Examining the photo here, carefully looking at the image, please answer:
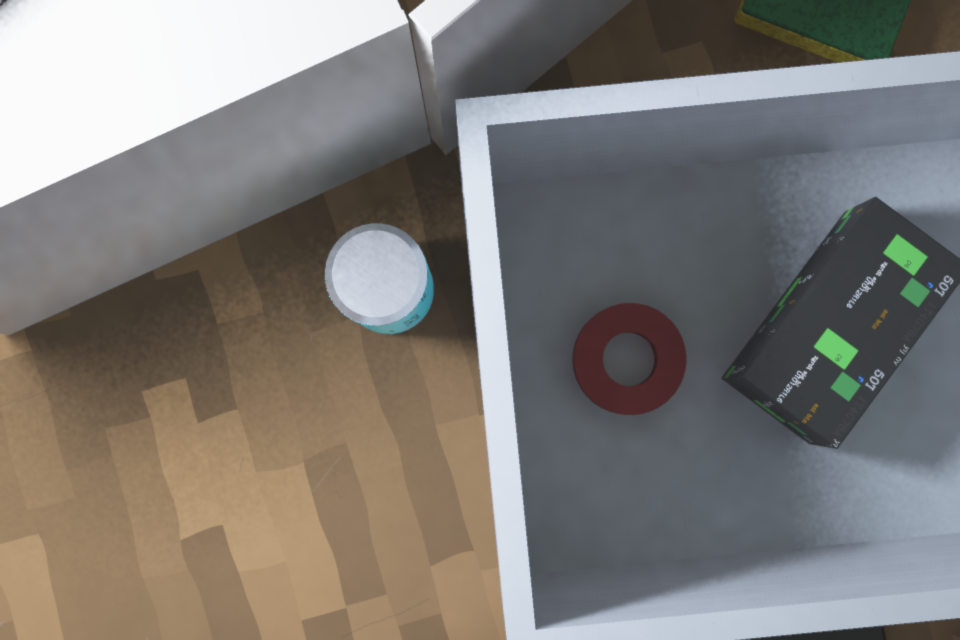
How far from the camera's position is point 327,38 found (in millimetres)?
646

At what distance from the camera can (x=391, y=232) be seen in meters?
0.830

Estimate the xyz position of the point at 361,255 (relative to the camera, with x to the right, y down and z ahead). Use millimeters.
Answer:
(-61, -33, 829)

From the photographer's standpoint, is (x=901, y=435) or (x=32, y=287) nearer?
(x=32, y=287)

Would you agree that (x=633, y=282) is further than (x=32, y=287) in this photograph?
Yes

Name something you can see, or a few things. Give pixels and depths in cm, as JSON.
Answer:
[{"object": "can", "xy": [379, 278], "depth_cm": 82.8}]

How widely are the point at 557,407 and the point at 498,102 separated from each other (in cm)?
26.3

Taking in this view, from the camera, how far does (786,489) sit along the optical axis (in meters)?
0.955

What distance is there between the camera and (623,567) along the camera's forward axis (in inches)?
37.08

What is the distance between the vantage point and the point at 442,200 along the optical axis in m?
0.965

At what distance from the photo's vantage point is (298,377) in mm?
960

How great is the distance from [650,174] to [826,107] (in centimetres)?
18.5

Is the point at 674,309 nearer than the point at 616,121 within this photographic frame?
No

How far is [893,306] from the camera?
88.3 centimetres

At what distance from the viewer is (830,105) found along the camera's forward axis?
78.6cm

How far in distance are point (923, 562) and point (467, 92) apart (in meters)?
0.340

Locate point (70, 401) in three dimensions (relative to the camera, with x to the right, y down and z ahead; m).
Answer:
(-0.244, 0.049, 0.959)
